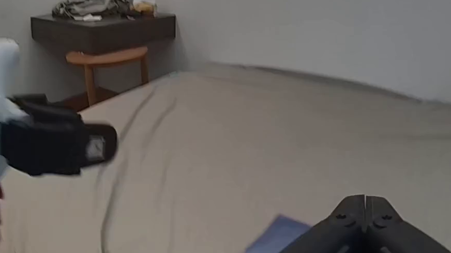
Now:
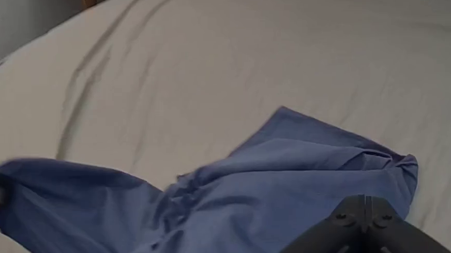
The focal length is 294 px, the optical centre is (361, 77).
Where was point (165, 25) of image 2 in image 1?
[173, 135]
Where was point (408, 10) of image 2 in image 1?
[378, 121]
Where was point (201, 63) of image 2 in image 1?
[211, 175]
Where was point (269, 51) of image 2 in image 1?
[265, 165]
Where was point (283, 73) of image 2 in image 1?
[278, 185]
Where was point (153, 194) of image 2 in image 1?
out of view
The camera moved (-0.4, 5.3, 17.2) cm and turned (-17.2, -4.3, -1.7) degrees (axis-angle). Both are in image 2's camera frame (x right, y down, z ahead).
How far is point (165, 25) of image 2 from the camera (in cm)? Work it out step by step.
Same point in image 1: (173, 135)
Lens distortion: too large to triangulate
Depth ≈ 64.2 cm
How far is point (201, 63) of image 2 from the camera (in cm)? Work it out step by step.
Same point in image 1: (211, 175)
Lens distortion: too large to triangulate
Depth ≈ 52.9 cm
